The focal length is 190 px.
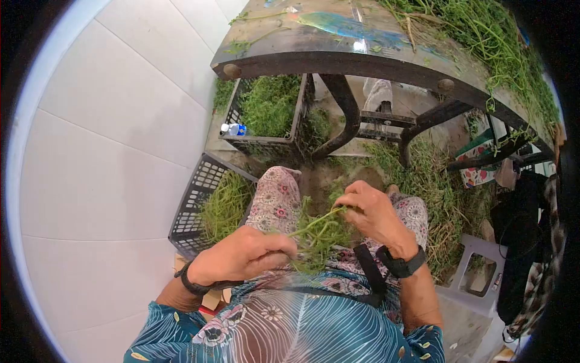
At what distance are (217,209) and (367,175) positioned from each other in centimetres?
75.0

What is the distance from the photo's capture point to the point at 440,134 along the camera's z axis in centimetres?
80.7

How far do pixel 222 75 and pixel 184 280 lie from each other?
1.068 ft

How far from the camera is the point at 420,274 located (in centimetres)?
21.0

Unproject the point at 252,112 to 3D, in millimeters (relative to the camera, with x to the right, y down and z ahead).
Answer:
(-172, -352, 810)

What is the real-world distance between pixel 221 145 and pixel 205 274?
99.7cm

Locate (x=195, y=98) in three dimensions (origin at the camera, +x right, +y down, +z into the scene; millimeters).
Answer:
(-592, -558, 963)

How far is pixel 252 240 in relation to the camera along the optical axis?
0.196 meters

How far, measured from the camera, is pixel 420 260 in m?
0.221

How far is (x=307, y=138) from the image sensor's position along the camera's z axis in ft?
3.112

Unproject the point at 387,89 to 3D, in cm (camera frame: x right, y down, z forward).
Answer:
(30.5, -30.3, 46.0)

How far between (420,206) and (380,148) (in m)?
0.569

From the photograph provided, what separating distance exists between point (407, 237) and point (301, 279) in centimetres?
18.8

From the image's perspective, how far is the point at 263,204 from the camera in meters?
0.438

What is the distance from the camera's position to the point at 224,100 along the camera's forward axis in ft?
3.605

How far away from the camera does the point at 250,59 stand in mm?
222

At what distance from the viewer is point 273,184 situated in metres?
0.465

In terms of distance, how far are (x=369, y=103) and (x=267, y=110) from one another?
1.424ft
